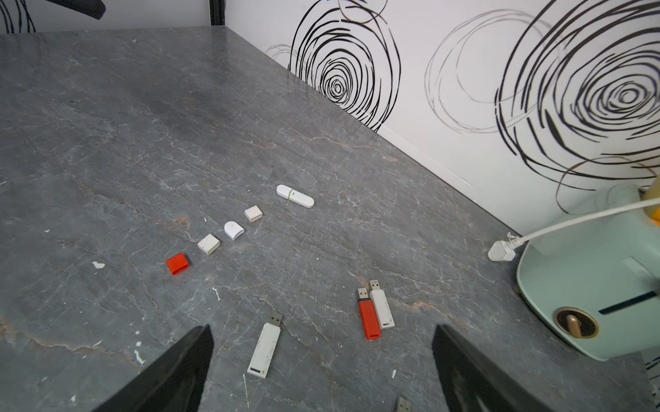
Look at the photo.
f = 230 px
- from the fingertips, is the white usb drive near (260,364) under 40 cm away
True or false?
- true
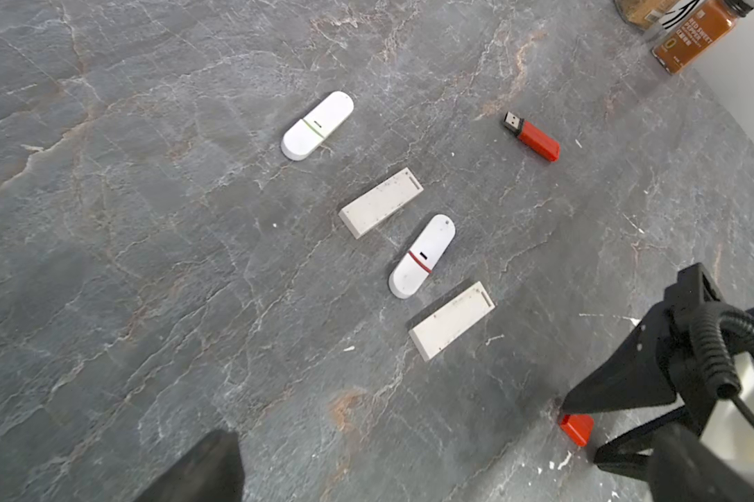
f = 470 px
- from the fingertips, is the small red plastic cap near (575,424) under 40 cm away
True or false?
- true
